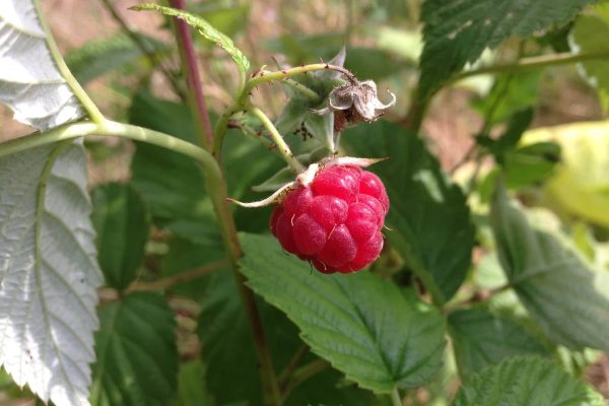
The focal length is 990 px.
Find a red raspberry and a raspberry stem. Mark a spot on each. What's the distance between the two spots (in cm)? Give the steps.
Red raspberry: pixel (334, 219), depth ≈ 13.5 cm
Raspberry stem: pixel (262, 80), depth ≈ 13.2 cm
Offset in the image plane ≈ 2.1 cm
Depth offset = 13.5 − 13.2 = 0.3 cm
Straight-line distance = √(offset in the image plane² + depth offset²) = √(2.1² + 0.3²) = 2.1 cm
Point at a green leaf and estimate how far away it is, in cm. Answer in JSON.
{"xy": [349, 318], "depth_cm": 16.8}
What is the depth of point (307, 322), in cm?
16.0
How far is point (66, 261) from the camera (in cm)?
16.3
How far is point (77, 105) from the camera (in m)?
0.14
